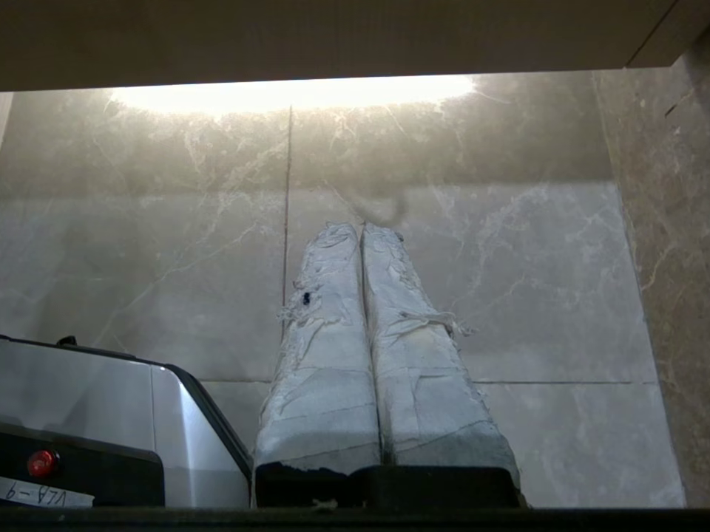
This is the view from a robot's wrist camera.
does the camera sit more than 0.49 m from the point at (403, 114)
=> yes
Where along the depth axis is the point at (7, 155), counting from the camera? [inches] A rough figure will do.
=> 34 in, roughly.
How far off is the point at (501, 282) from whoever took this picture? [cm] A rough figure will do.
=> It's about 79 cm away.
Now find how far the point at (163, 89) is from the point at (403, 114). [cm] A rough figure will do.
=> 47 cm or so.
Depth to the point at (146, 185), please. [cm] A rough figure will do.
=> The camera is 85 cm from the point at (146, 185).
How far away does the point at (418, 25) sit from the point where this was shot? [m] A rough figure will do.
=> Maybe 0.59 m.
